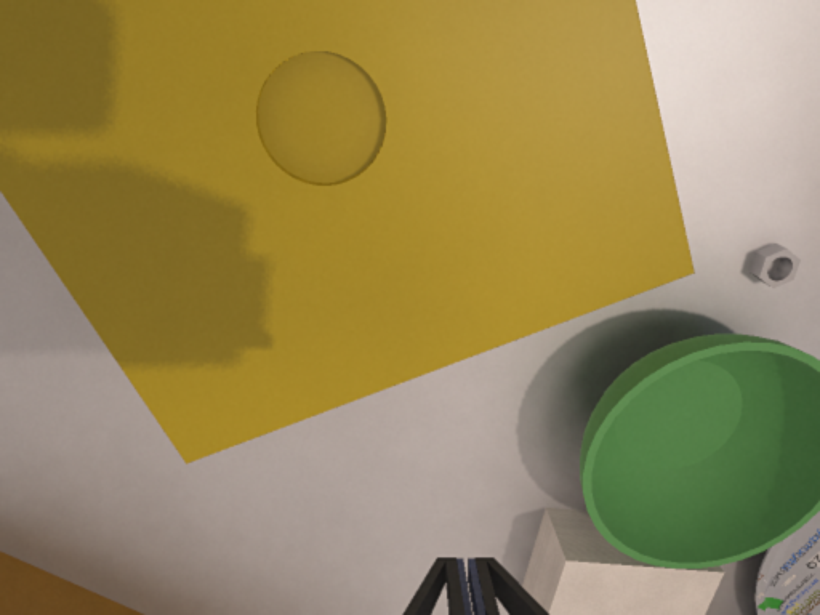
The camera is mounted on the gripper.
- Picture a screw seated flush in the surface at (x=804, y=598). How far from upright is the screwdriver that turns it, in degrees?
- about 0 deg
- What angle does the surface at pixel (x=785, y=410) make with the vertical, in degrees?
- about 40 deg
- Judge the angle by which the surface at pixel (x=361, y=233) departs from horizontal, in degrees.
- about 0 deg
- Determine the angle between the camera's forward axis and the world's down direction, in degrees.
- about 23 deg
